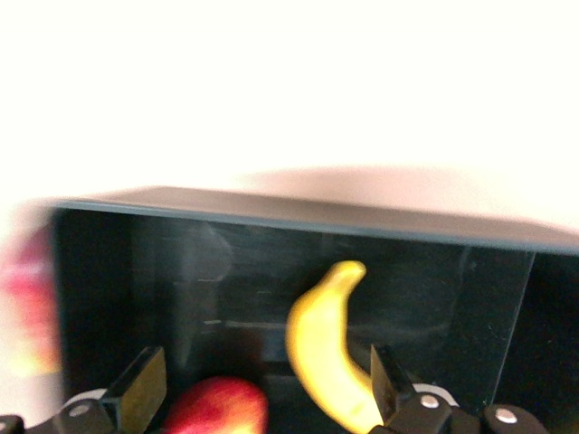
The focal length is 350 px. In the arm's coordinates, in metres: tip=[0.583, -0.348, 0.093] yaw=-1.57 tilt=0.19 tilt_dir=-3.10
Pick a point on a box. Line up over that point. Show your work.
Box: pixel (271, 244)
Going straight down, the gripper lands at: (277, 266)
Offset right in the image ≈ -0.003 m
Offset up in the image ≈ 0.017 m
Image right, in the arm's axes = (cos(yaw), sin(yaw)) = (cos(-1.57), sin(-1.57)) = (0.001, -1.000)
Image up, in the arm's axes = (-sin(yaw), cos(yaw)) = (1.000, 0.001)
Move = offset right × image right + offset up × image up = -0.003 × (0.001, -1.000) + 0.017 × (1.000, 0.001) = (0.017, 0.003) m
Target = tip + move = (0.583, -0.348) + (0.017, 0.003) = (0.600, -0.345) m
Distance to move = √(0.017² + 0.003²) = 0.017 m
Lined up already (within 0.02 m)? 0.017 < 0.02, so yes
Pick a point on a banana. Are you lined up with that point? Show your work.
Banana: pixel (326, 353)
Going straight down, the gripper lands at: (277, 266)
Offset right in the image ≈ 0.035 m
Offset up in the image ≈ -0.060 m
Image right, in the arm's axes = (cos(yaw), sin(yaw)) = (cos(-1.57), sin(-1.57)) = (0.001, -1.000)
Image up, in the arm's axes = (-sin(yaw), cos(yaw)) = (1.000, 0.001)
Move = offset right × image right + offset up × image up = 0.035 × (0.001, -1.000) + (-0.060) × (1.000, 0.001) = (-0.060, -0.035) m
Target = tip + move = (0.583, -0.348) + (-0.060, -0.035) = (0.523, -0.383) m
Distance to move = √((-0.060)² + (-0.035)²) = 0.069 m
Lined up (within 0.02 m)? 0.069 ≥ 0.02, so no
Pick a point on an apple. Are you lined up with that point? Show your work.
Apple: pixel (217, 407)
Going straight down, the gripper lands at: (277, 266)
Offset right in the image ≈ -0.045 m
Offset up in the image ≈ -0.095 m
Image right, in the arm's axes = (cos(yaw), sin(yaw)) = (cos(-1.57), sin(-1.57)) = (0.001, -1.000)
Image up, in the arm's axes = (-sin(yaw), cos(yaw)) = (1.000, 0.001)
Move = offset right × image right + offset up × image up = -0.045 × (0.001, -1.000) + (-0.095) × (1.000, 0.001) = (-0.095, 0.045) m
Target = tip + move = (0.583, -0.348) + (-0.095, 0.045) = (0.488, -0.303) m
Distance to move = √((-0.095)² + 0.045²) = 0.105 m
Lined up (within 0.02 m)? 0.105 ≥ 0.02, so no
